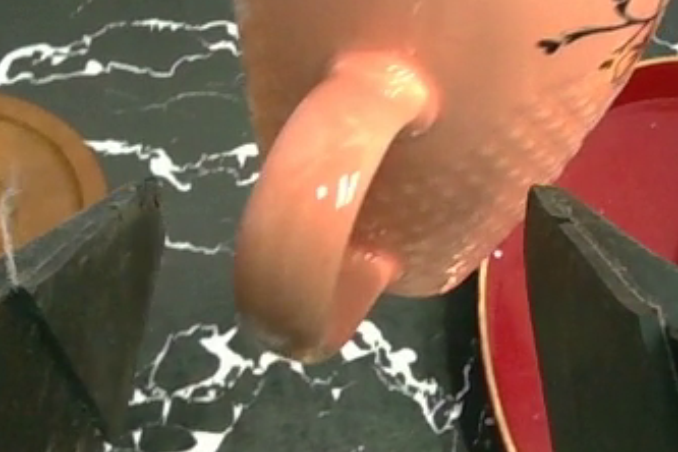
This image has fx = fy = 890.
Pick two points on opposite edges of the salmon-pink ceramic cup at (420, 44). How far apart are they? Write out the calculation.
True span ≈ 6.6 cm
Edge pixels: (243, 49), (648, 38)
Span in pixels = sqrt((648 - 243)^2 + (49 - 38)^2) = 405 px
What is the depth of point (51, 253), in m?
0.108
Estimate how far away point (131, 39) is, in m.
0.401
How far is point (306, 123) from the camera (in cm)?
12.1
